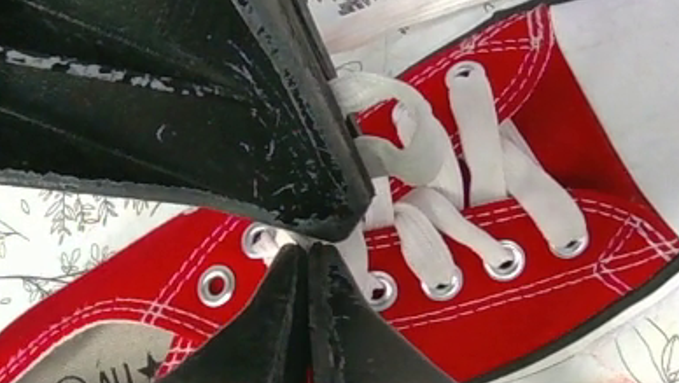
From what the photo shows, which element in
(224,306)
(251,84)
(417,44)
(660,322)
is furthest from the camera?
(417,44)

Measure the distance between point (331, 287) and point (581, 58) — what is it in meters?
0.102

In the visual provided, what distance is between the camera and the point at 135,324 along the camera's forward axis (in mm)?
183

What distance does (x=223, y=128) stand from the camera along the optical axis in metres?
0.129

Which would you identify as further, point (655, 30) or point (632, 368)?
point (632, 368)

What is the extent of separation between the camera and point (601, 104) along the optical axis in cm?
18.5

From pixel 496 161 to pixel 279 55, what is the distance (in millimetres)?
81

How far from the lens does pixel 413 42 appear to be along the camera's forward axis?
0.238 m

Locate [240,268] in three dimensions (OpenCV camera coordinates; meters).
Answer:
(-0.024, 0.018, 0.181)

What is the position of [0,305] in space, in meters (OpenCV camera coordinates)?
(-0.119, 0.040, 0.263)

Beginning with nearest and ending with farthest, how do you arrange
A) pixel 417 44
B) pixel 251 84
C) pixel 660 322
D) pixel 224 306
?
pixel 251 84
pixel 224 306
pixel 660 322
pixel 417 44

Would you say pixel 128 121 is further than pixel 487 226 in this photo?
No

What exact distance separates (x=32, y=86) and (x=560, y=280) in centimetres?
12.7

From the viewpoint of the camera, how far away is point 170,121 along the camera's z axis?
12.8cm

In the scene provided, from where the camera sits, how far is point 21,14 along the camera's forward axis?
0.109 m

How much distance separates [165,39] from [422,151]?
80mm

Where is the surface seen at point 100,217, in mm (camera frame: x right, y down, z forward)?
(-82, 9, 257)

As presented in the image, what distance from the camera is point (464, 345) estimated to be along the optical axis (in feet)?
0.624

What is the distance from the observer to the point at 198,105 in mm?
126

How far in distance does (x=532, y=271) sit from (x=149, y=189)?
97mm

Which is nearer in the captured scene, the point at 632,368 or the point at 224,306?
the point at 224,306

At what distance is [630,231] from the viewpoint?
0.597ft

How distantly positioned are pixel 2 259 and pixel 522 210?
18.3 centimetres
